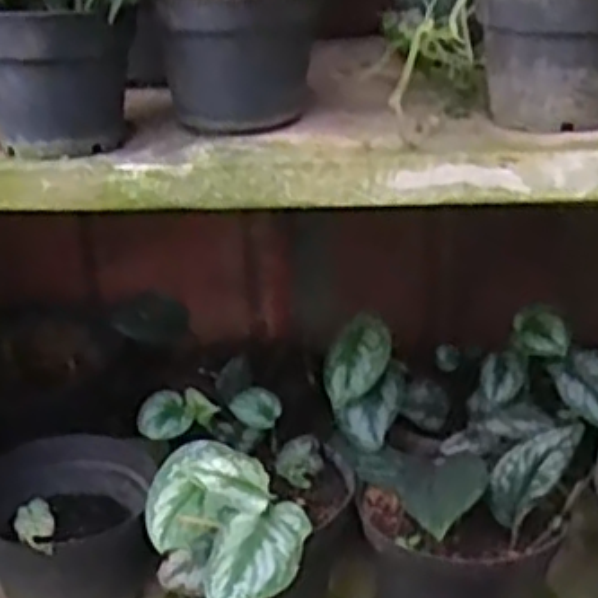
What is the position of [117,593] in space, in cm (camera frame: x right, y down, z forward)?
(-16.6, 27.1, 92.7)

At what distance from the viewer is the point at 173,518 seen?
2.580 feet

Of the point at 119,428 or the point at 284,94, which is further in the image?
the point at 119,428

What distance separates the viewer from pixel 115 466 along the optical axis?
1.066 m

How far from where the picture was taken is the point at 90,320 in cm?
122.3

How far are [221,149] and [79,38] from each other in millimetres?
122

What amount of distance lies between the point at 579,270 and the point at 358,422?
39.7cm

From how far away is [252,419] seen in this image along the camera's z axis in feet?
2.951

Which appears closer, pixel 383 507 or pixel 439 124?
pixel 439 124

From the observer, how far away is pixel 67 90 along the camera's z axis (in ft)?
2.326

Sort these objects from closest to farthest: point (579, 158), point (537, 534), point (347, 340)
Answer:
point (579, 158) < point (537, 534) < point (347, 340)

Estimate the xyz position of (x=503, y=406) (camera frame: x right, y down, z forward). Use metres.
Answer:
(0.193, 0.103, 0.993)

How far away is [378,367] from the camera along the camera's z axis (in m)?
0.948

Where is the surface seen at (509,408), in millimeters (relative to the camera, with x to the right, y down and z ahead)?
(199, 104, 994)

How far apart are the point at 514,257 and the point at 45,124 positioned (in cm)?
67.1

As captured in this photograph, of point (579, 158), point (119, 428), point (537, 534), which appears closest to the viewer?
point (579, 158)

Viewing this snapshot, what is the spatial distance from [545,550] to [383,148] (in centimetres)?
38.2

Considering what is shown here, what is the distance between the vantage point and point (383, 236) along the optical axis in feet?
4.105

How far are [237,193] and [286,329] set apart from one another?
0.632m

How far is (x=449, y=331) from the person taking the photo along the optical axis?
125.4 cm

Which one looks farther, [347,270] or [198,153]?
[347,270]

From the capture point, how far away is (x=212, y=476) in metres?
0.757

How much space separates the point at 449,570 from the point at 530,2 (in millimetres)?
441
